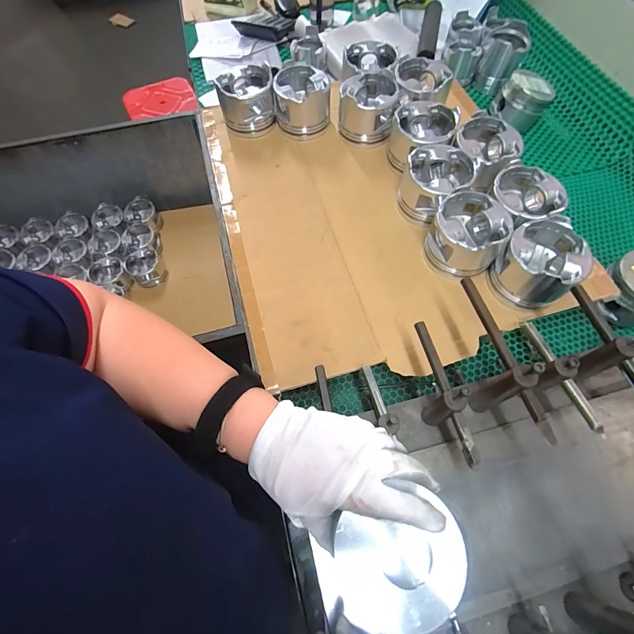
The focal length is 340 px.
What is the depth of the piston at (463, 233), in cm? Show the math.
Edges: (487, 194), (446, 275)
Real size ≈ 13.2 cm
Apparent size = √((487 - 446)² + (275 - 194)²) = 91 px
Distance from the camera = focal length · real size / apparent size = 340 · 13.2 / 91 = 49.3 cm
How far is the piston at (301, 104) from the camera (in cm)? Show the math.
Edges: (301, 62), (301, 137)
Real size ≈ 14.2 cm
Apparent size = 137 - 62 = 75 px
Distance from the camera = focal length · real size / apparent size = 340 · 14.2 / 75 = 64.4 cm
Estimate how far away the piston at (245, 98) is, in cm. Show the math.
Edges: (247, 65), (246, 134)
Real size ≈ 13.2 cm
Apparent size = √((247 - 246)² + (134 - 65)²) = 69 px
Distance from the camera = focal length · real size / apparent size = 340 · 13.2 / 69 = 65.0 cm
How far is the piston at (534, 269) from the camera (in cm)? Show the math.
Edges: (571, 227), (517, 306)
Real size ≈ 13.3 cm
Apparent size = √((571 - 517)² + (306 - 227)²) = 96 px
Distance from the camera = focal length · real size / apparent size = 340 · 13.3 / 96 = 47.1 cm
